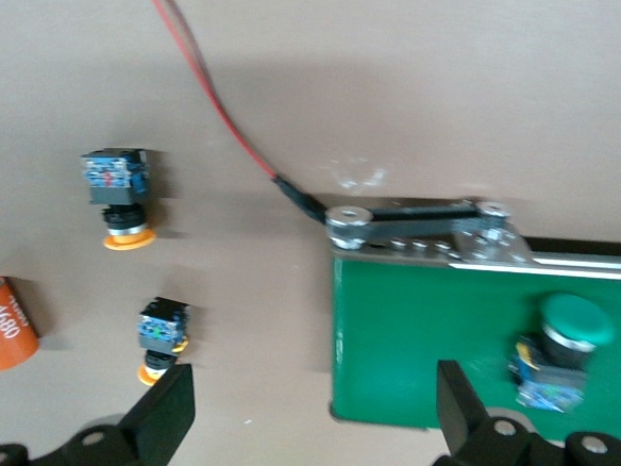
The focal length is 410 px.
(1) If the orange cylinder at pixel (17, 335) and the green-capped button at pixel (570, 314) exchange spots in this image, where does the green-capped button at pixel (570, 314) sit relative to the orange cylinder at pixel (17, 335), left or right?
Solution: left
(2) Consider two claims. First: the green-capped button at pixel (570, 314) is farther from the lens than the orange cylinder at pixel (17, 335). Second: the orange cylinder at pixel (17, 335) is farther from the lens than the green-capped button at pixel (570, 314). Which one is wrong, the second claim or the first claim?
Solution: the first claim
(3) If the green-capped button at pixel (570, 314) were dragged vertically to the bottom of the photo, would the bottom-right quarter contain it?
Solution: yes
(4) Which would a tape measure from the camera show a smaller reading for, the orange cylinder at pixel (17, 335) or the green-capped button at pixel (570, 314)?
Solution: the green-capped button
